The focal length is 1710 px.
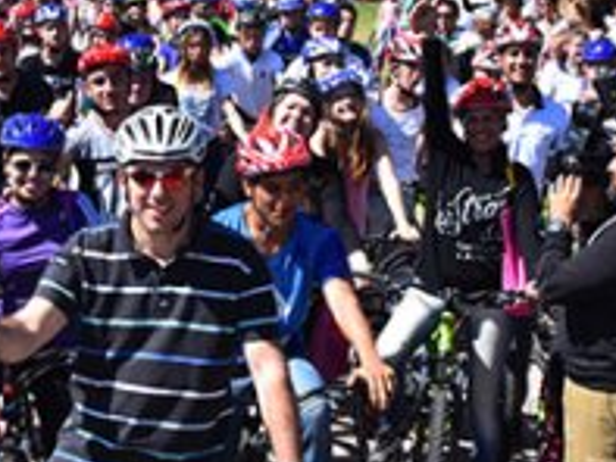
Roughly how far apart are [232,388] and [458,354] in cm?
258

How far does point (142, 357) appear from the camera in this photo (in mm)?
4510

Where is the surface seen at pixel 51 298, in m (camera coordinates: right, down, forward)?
(-0.68, 0.18, 4.53)

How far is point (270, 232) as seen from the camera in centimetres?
602

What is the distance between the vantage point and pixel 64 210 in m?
6.40

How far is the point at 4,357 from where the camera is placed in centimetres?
441

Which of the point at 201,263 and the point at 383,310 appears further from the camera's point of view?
the point at 383,310

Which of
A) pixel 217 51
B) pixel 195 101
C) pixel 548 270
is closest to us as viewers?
pixel 548 270

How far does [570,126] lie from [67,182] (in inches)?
119

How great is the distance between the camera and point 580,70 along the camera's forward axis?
512 inches

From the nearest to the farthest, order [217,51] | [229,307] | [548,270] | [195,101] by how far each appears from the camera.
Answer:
[229,307]
[548,270]
[195,101]
[217,51]

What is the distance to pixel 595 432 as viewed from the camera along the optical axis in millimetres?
5811

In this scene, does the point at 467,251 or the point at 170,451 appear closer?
the point at 170,451

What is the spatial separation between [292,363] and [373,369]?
2.89 ft

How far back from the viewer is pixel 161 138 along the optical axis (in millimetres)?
4433

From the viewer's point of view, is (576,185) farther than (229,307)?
Yes

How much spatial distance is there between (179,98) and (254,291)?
18.9 feet

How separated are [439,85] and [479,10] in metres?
10.5

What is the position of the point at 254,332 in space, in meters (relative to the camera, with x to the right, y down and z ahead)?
(-0.14, 0.27, 4.56)

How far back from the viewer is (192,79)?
414 inches

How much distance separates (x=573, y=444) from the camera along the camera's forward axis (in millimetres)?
5881

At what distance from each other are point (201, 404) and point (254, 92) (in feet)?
25.4

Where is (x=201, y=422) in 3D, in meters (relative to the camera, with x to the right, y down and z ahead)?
(-0.28, 0.51, 4.55)
